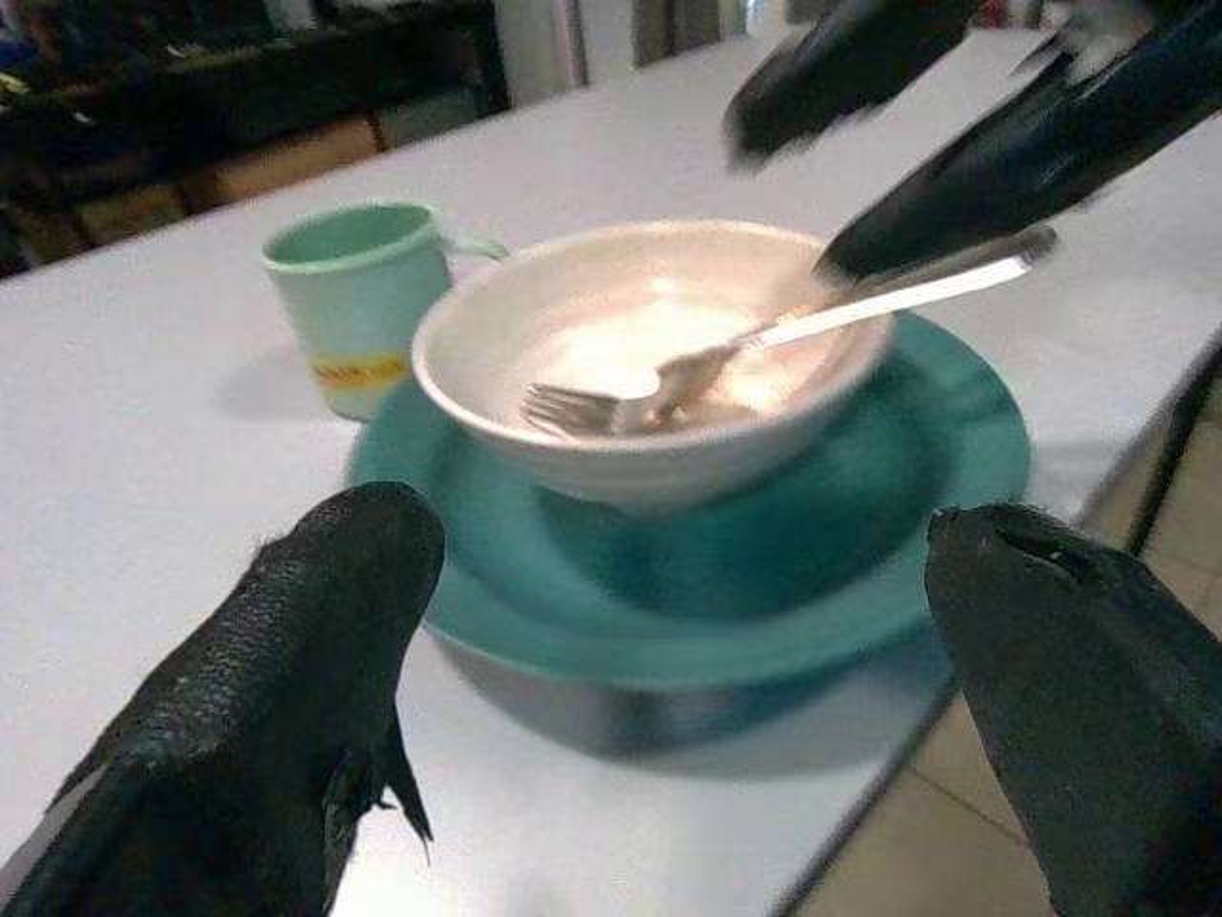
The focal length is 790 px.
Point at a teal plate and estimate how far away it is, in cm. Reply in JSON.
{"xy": [898, 518], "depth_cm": 24.8}
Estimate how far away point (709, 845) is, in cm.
18.9
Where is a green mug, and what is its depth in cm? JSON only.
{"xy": [363, 295], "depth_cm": 31.8}
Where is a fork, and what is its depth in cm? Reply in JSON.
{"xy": [764, 342], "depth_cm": 23.4}
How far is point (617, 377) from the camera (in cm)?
29.6
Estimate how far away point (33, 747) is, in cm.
23.7
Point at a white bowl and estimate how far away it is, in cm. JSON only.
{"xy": [648, 354], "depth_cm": 30.0}
